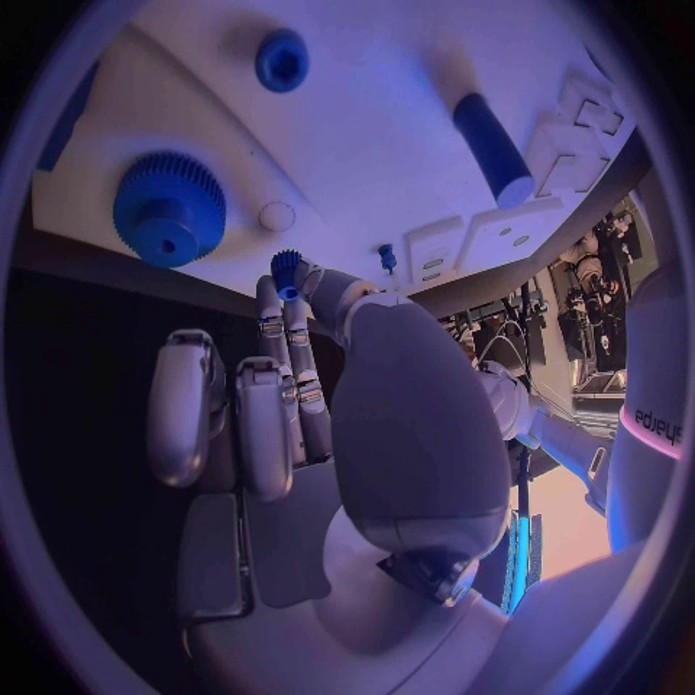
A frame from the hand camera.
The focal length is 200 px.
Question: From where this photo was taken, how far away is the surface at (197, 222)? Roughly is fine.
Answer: 7 centimetres

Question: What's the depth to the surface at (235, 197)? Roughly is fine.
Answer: 9 centimetres

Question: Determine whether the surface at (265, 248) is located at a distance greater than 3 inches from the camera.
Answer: Yes

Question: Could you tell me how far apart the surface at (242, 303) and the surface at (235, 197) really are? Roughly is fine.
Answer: 14 centimetres

